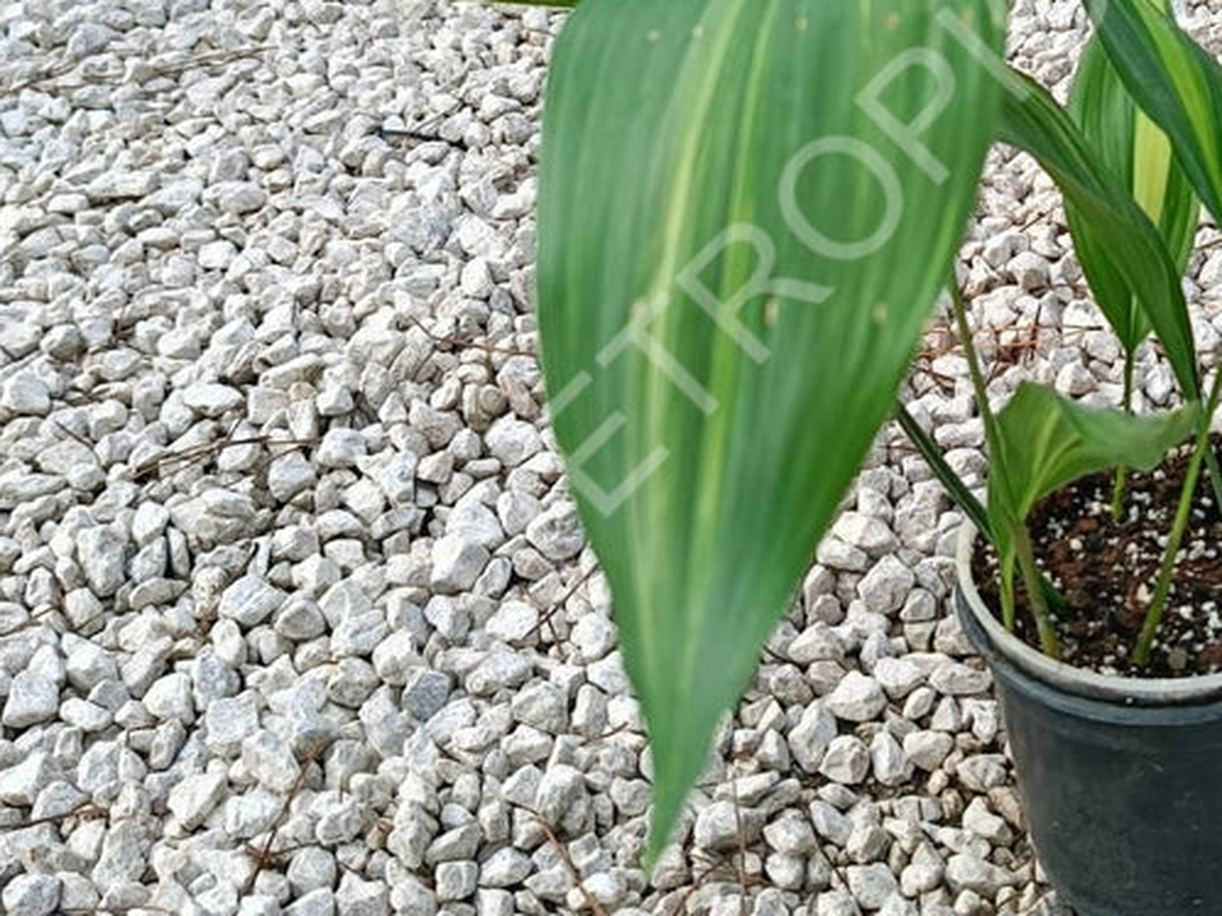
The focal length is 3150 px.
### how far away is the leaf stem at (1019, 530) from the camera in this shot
1.41m.

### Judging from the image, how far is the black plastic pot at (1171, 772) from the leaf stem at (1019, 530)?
0.14m.

